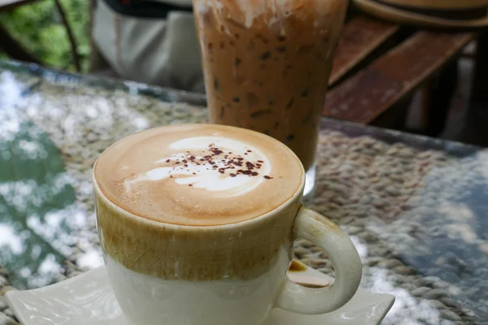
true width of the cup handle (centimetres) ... 3.1
